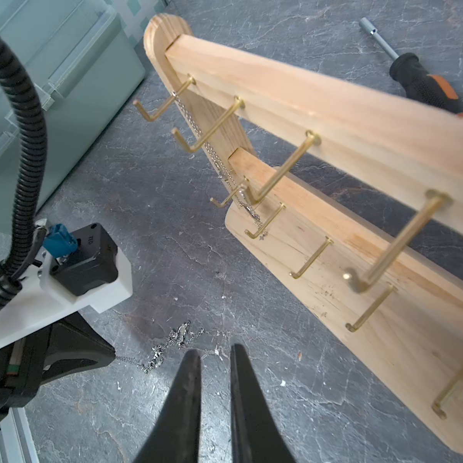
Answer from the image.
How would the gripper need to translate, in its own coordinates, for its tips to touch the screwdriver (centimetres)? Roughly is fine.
19 cm right, 8 cm up and 20 cm forward

